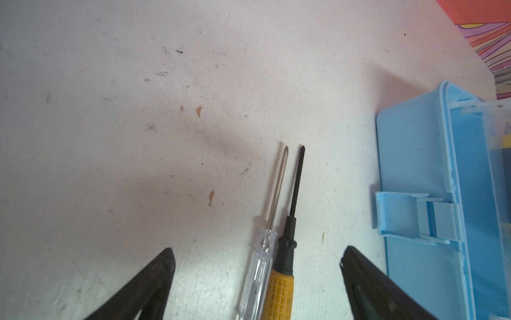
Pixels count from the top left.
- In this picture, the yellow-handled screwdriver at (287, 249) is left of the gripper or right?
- Right, no doubt.
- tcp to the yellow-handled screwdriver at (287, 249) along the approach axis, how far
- The yellow-handled screwdriver at (287, 249): 4.0 cm.
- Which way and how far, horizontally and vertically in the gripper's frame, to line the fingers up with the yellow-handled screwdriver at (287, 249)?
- Shift 2.7 cm right and 4.4 cm down.
